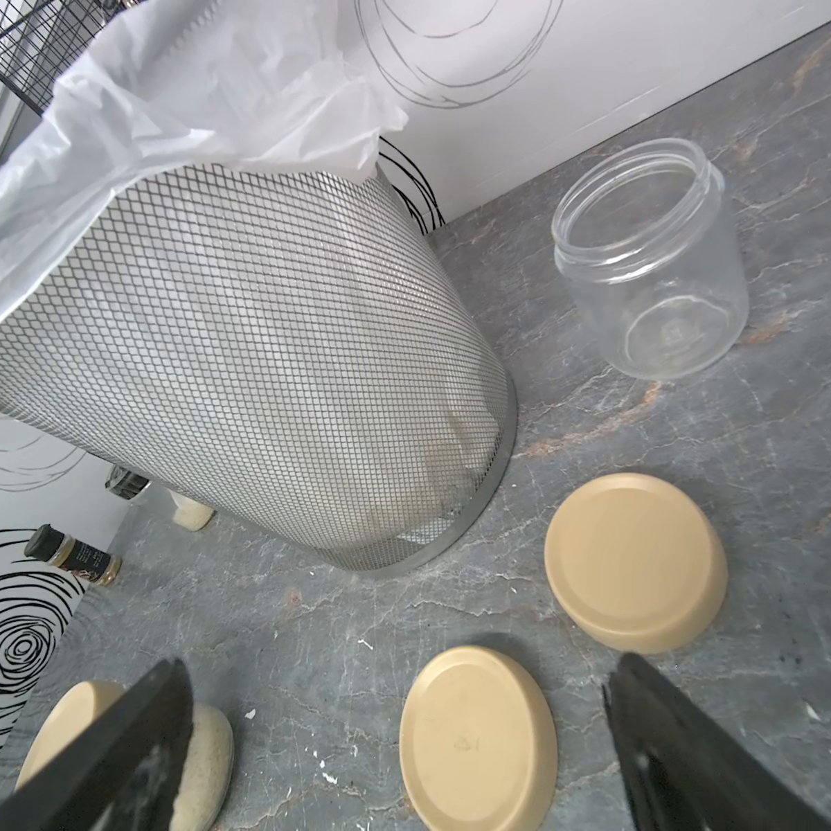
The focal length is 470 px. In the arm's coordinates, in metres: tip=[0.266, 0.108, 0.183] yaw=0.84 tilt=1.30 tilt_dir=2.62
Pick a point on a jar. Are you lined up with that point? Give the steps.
Jar: at (647, 257)
Spot straight below the gripper: (652, 791)
Error right in the picture ≈ 0.087 m
Error up in the picture ≈ 0.177 m
Picture right, in the arm's axes = (cos(yaw), sin(yaw)) = (cos(0.84), sin(0.84)) = (0.667, 0.745)
Picture up, in the arm's axes = (-sin(yaw), cos(yaw)) = (-0.745, 0.667)
Move = error right * picture right + error up * picture up = 0.087 * (0.667, 0.745) + 0.177 * (-0.745, 0.667) = (-0.074, 0.183) m
New position = tip + move = (0.266, 0.108) + (-0.074, 0.183) = (0.192, 0.291) m
Distance to move = sqrt((-0.074)^2 + 0.183^2) = 0.197 m
Lined up (within 0.02 m)? 0.197 >= 0.02, so no
